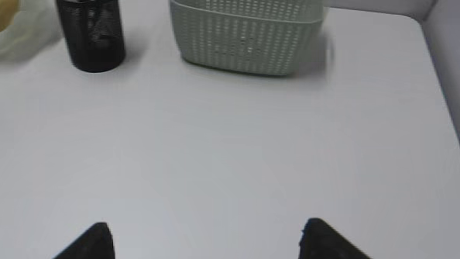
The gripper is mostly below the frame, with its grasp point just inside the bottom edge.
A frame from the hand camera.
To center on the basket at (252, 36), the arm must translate right.
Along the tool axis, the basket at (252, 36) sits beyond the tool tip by 15.4 in.
